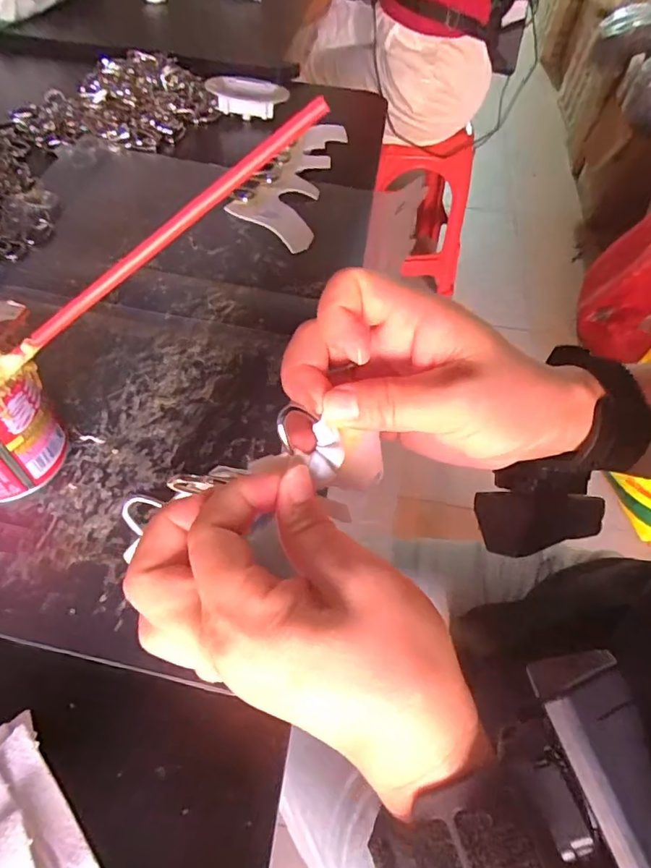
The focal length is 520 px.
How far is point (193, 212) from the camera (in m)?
0.220
